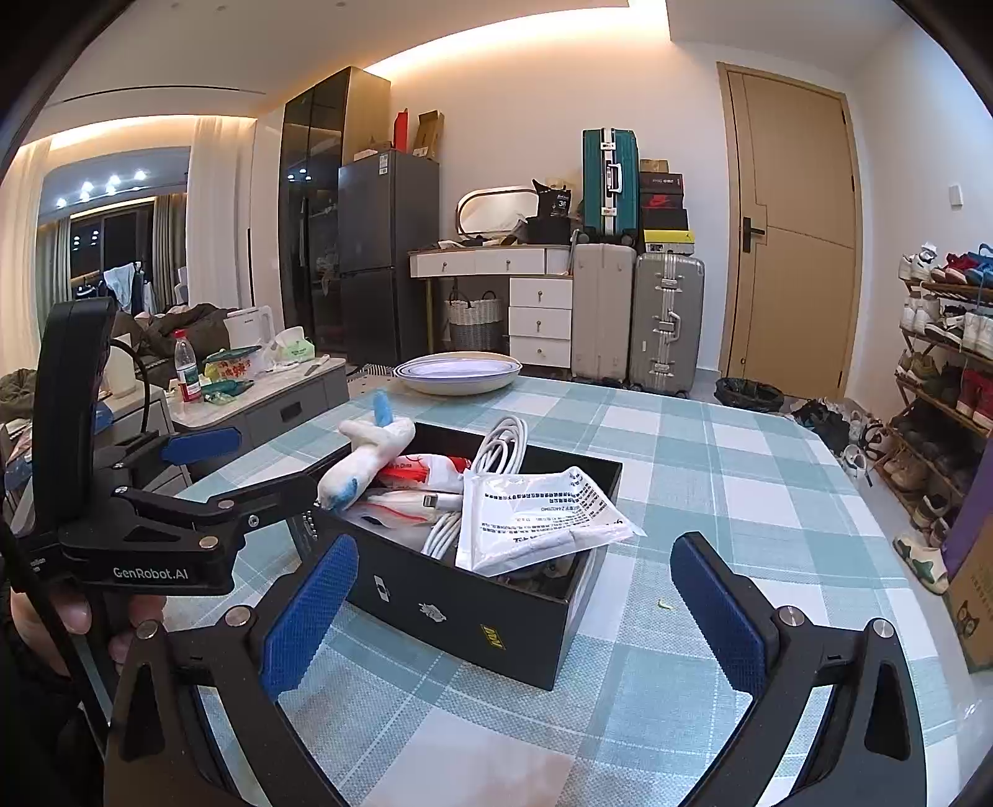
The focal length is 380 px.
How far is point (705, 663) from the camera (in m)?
0.164
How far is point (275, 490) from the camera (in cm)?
13.9
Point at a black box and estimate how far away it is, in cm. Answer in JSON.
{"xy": [519, 634], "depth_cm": 14.6}
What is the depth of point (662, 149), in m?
1.682
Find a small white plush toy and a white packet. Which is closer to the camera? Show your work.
Small white plush toy: pixel (377, 435), depth: about 22.4 cm
White packet: pixel (519, 519), depth: about 17.2 cm
Depths: 17.2 < 22.4
Closer: white packet
